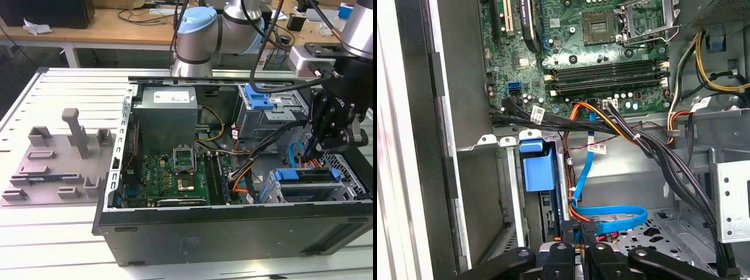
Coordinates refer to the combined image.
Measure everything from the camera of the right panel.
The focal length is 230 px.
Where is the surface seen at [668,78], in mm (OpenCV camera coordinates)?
(142, -85, 309)

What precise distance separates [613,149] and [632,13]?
0.185 meters

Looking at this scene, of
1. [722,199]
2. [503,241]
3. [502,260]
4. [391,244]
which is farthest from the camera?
[391,244]

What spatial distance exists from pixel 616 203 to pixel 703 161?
0.132m

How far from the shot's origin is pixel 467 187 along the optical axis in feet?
0.745

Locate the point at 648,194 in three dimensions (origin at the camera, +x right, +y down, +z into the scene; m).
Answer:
(0.126, 0.075, 0.335)

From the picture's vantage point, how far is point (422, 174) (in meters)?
0.166

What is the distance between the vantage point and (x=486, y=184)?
0.924 ft

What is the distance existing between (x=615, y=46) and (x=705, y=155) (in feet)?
0.635

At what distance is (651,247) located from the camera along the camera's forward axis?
0.256 meters

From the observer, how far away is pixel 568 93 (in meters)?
0.304

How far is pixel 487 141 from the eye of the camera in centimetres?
17.9

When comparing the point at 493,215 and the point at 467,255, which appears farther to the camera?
the point at 493,215

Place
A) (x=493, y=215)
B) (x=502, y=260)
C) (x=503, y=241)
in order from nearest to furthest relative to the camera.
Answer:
(x=502, y=260)
(x=503, y=241)
(x=493, y=215)

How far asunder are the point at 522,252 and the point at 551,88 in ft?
0.747

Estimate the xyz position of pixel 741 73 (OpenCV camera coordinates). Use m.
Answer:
(0.245, -0.095, 0.313)

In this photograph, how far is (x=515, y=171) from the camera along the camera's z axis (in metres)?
0.185

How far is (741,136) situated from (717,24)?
167 mm

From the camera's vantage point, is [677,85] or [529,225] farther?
[677,85]

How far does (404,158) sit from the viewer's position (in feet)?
1.149

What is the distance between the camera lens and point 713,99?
317 mm

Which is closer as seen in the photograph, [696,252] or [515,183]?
[515,183]

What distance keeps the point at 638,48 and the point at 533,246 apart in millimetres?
272
